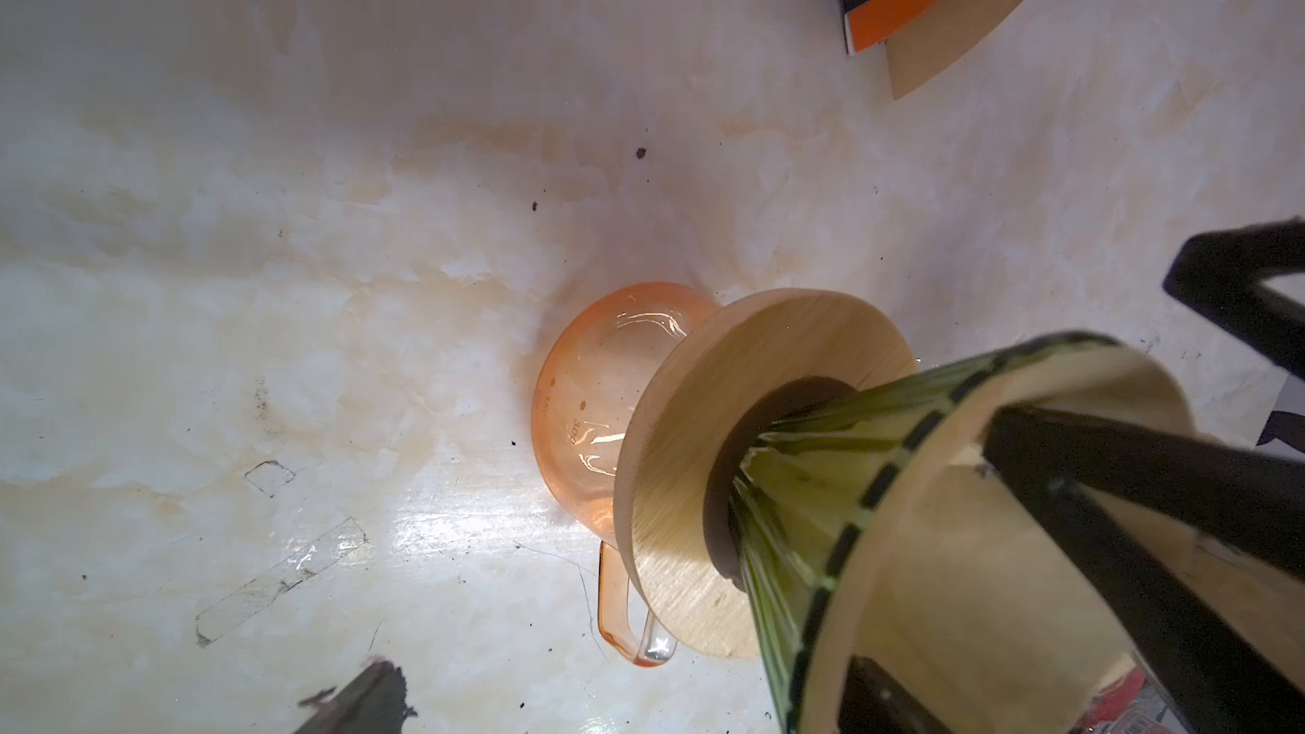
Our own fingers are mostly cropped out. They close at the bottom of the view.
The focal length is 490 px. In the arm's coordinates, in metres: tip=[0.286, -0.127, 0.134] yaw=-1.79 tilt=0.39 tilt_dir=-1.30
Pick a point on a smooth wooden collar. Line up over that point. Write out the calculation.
Smooth wooden collar: pixel (682, 485)
Going straight down, the gripper lands at: (508, 461)
Gap right in the image: about 0.028 m
Gap up in the image: about 0.027 m (as if seen from straight overhead; perspective puts the point's pixel below the landing spot)
Image right, in the arm's axes = (cos(yaw), sin(yaw)) = (cos(-1.79), sin(-1.79)) = (-0.217, -0.976)
Image up, in the arm's axes = (-sin(yaw), cos(yaw)) = (0.976, -0.217)
Move = gap right * image right + gap up * image up = 0.028 * (-0.217, -0.976) + 0.027 * (0.976, -0.217) = (0.020, -0.033) m
New position = tip + move = (0.286, -0.127) + (0.020, -0.033) = (0.306, -0.160) m
Distance to move = sqrt(0.020^2 + (-0.033)^2) = 0.039 m
Lined up already (within 0.02 m)? 0.039 >= 0.02, so no
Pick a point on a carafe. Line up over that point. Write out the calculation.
Carafe: pixel (591, 394)
Going straight down, the gripper lands at: (508, 461)
Gap right in the image: about 0.038 m
Gap up in the image: about 0.025 m
Image right, in the arm's axes = (cos(yaw), sin(yaw)) = (cos(-1.79), sin(-1.79)) = (-0.217, -0.976)
Image up, in the arm's axes = (-sin(yaw), cos(yaw)) = (0.976, -0.217)
Move = gap right * image right + gap up * image up = 0.038 * (-0.217, -0.976) + 0.025 * (0.976, -0.217) = (0.016, -0.043) m
New position = tip + move = (0.286, -0.127) + (0.016, -0.043) = (0.302, -0.170) m
Distance to move = sqrt(0.016^2 + (-0.043)^2) = 0.046 m
Lined up already (within 0.02 m)? 0.046 >= 0.02, so no
